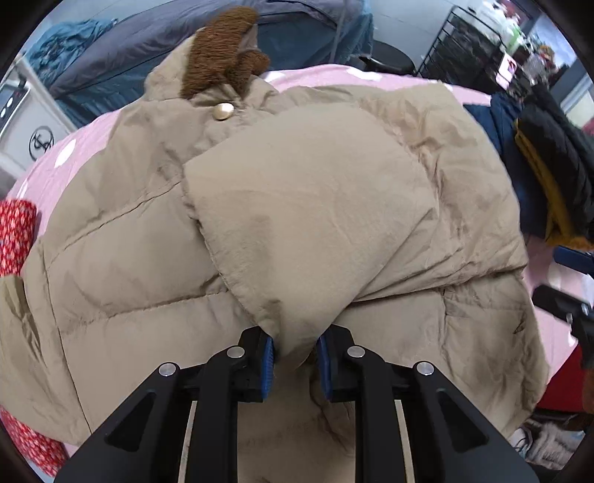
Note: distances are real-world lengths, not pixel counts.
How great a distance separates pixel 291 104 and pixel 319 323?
22.7 centimetres

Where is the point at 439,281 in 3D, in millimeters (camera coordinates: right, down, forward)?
(113, 27, 157)

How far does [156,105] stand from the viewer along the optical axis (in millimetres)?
153

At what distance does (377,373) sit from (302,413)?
10.2 cm

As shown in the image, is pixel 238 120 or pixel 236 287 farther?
pixel 238 120

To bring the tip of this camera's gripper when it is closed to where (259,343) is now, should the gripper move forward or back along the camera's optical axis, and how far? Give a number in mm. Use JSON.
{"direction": "back", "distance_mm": 45}

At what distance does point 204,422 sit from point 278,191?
4.10 inches

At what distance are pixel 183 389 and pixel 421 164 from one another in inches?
8.68

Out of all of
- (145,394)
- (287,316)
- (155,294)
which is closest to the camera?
(145,394)

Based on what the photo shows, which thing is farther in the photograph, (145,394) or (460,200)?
(460,200)

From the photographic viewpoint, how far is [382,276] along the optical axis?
5.38 inches

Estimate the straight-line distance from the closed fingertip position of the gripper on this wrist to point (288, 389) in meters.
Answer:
0.06

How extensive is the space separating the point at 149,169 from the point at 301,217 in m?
0.14

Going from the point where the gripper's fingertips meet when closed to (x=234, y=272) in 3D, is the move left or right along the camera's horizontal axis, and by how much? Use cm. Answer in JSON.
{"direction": "left", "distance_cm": 3.2}

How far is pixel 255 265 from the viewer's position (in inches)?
4.36

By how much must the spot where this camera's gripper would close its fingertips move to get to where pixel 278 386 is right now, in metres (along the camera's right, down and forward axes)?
(-0.012, 0.057, 0.001)

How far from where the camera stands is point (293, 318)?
0.10 meters

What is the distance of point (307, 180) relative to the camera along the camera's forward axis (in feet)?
0.39

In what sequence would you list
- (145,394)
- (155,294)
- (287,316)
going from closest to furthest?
(145,394) < (287,316) < (155,294)

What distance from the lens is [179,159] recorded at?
155 mm

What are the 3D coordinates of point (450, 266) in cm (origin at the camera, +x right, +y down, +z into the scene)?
(12.5, 1.6, 15.7)

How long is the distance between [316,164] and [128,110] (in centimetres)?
22.0

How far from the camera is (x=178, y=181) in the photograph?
0.16 meters

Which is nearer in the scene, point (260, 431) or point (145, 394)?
point (145, 394)

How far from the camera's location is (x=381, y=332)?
14.8 cm

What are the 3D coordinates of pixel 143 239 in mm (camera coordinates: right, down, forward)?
(-116, -5, 144)

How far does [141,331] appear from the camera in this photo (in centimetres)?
13.4
